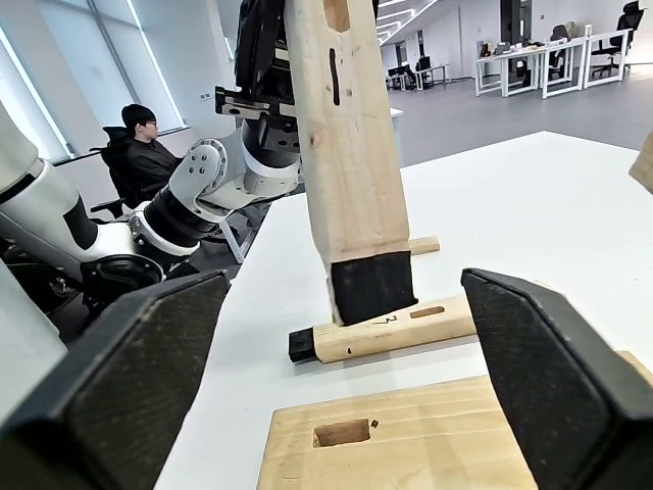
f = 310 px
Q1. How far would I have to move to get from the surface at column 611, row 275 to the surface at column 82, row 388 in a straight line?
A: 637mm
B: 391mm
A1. B: 391mm

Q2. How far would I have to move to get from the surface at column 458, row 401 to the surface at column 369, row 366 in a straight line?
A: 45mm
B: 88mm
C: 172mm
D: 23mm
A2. B: 88mm

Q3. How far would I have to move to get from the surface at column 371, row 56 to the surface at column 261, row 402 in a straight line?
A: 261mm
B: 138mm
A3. A: 261mm

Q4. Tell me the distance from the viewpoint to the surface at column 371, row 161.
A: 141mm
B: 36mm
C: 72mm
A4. A: 141mm

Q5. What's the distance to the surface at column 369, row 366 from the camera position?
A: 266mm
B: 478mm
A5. A: 266mm

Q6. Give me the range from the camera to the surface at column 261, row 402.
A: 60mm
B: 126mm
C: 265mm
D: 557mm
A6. C: 265mm

